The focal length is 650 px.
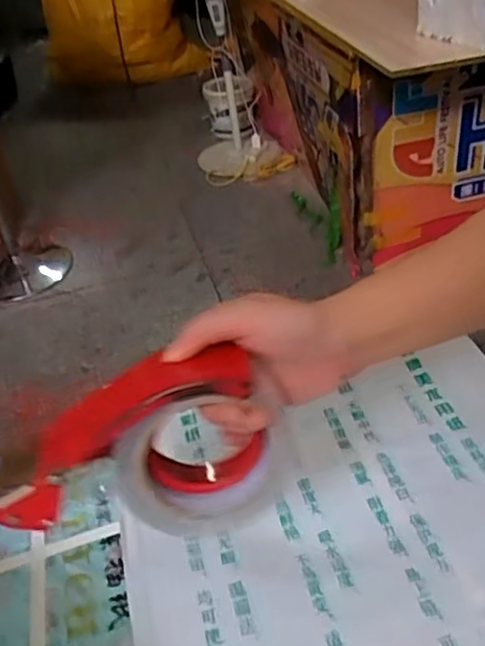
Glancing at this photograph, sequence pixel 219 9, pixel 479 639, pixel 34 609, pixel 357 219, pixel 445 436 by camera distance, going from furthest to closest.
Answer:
pixel 219 9 > pixel 357 219 > pixel 445 436 > pixel 34 609 > pixel 479 639

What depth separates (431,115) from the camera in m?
1.734

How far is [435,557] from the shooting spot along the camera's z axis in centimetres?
54.3

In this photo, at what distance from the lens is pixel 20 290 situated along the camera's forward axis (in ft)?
7.431

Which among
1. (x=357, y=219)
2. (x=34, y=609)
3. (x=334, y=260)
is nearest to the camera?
(x=34, y=609)

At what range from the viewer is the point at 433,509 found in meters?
0.573

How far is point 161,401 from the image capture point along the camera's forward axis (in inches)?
14.19

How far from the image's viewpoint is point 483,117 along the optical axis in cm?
177.9

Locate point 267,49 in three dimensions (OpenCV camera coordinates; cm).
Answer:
(9.8, -105.1, 241.8)

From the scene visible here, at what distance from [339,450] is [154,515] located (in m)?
0.279

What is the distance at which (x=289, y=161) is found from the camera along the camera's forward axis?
109.03 inches

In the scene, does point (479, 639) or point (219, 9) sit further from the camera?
point (219, 9)

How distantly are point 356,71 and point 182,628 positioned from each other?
1.465m

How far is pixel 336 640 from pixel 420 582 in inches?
3.27

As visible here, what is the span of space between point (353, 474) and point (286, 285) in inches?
61.82

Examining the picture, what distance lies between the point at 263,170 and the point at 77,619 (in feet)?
7.893

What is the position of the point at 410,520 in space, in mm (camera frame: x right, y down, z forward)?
(145, 169, 571)

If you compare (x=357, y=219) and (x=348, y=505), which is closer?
(x=348, y=505)

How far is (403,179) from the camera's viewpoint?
6.102ft

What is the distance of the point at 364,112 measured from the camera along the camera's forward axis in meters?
1.709

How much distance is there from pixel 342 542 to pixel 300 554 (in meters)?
0.038

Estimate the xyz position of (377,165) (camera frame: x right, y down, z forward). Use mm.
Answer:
(383, -449, 1804)

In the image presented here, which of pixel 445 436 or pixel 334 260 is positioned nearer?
pixel 445 436
